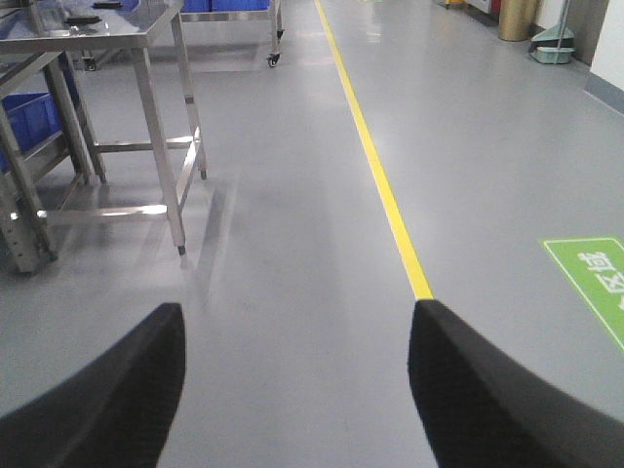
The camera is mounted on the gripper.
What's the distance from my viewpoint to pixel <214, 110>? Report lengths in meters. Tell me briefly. The distance from the camera to pixel <214, 110> is 2.984m.
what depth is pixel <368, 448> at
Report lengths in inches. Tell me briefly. From the viewpoint of this photo, pixel <368, 448> is 44.1in away.
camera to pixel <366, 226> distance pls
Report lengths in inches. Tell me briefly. Pixel <366, 226> sits 73.9in from the camera.
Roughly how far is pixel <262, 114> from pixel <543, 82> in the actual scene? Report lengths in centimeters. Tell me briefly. A straight line from pixel <262, 114> to pixel <543, 82> would be 189.4cm long.
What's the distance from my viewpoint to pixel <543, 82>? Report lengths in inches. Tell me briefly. Seen from the camera, pixel <543, 82> lies at a depth of 126.8in.
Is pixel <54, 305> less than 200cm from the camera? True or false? true
